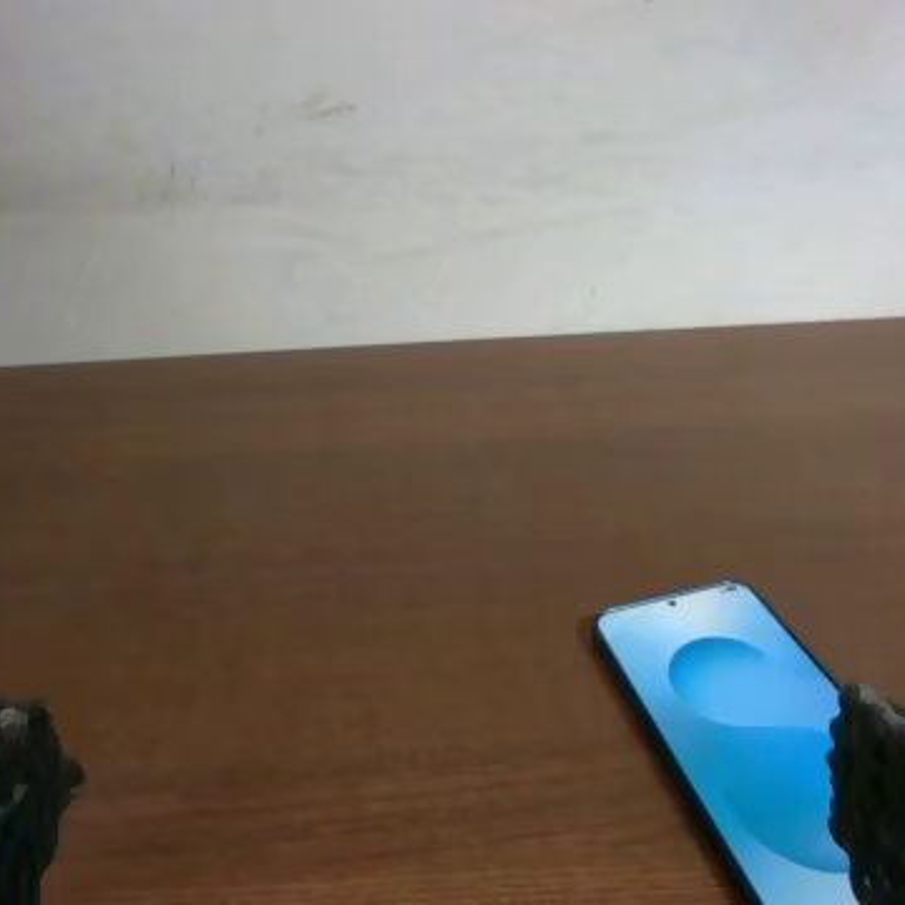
How far is the phone beyond where the jaws currently end, along the gripper axis in mm?
Answer:
around 173 mm
Give the horizontal offset in the image from the fingertips to the phone. In mm, please.
Answer:
right by 106 mm
